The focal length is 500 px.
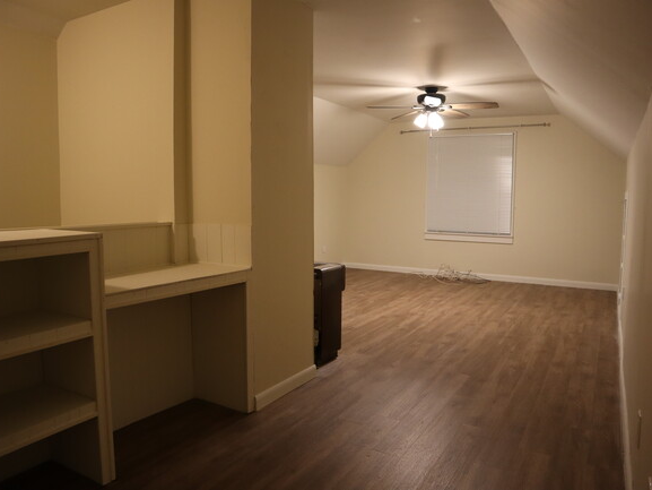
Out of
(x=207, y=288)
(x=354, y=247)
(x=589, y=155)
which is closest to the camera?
(x=207, y=288)

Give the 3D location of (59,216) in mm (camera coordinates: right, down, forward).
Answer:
(-1997, -211, 3688)

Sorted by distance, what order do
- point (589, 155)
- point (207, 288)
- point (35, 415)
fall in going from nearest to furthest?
point (35, 415) < point (207, 288) < point (589, 155)

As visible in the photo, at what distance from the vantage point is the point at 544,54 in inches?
120

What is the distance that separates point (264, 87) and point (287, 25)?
48cm

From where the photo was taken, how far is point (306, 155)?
131 inches

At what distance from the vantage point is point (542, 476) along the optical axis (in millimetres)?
2327

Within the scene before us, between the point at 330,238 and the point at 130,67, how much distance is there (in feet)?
18.4

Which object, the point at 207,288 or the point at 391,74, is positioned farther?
the point at 391,74

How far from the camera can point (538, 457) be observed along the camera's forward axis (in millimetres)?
2498

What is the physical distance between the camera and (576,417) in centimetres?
297

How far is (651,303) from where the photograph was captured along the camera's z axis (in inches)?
69.2

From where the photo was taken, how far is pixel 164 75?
297 centimetres

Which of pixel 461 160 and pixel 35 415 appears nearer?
pixel 35 415

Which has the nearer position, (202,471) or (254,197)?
(202,471)

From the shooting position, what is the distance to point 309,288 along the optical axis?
3440 millimetres

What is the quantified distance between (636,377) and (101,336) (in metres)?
2.32

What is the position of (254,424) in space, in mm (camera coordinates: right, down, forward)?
(-404, 1017, 2809)

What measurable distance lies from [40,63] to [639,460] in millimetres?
4169

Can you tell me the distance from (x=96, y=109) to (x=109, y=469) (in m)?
2.30

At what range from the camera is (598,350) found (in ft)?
14.0

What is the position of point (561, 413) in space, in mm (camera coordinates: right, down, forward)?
(1406, 1008, 3009)

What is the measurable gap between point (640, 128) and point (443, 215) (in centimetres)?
486
